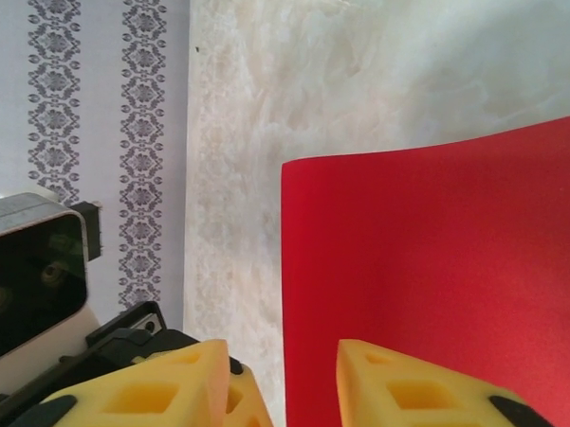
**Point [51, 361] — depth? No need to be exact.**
about 6 inches

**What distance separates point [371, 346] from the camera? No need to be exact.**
about 3 inches

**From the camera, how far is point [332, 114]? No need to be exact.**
about 8 inches

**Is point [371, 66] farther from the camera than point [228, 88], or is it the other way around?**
point [228, 88]

